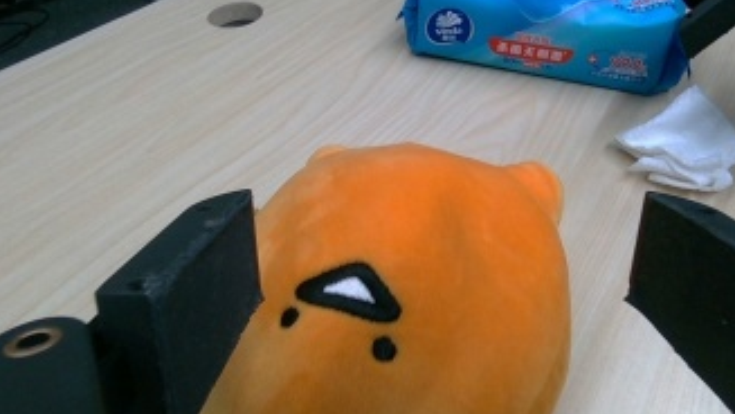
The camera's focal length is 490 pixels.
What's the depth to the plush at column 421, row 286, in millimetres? 129 mm
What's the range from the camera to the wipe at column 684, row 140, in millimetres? 290 mm
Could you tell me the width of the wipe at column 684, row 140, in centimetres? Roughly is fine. 6 cm
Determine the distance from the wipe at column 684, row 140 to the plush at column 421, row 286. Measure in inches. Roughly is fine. 9 in
